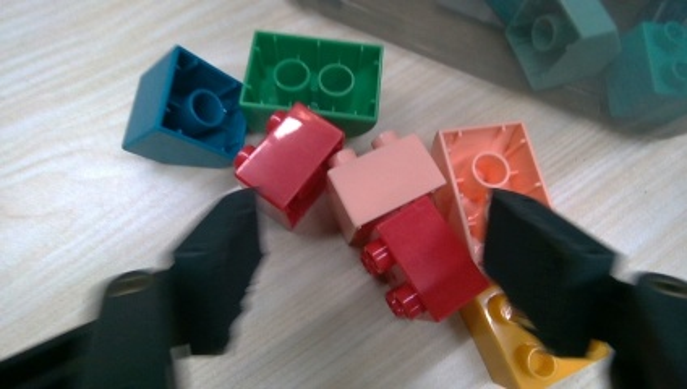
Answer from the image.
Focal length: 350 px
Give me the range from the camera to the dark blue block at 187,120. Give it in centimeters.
12.1 centimeters
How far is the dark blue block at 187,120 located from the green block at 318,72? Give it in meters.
0.052 meters
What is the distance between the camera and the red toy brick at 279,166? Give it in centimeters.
10.8 centimeters
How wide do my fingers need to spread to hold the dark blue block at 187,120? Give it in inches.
1.6 inches
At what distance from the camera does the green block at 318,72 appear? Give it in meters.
0.137 meters
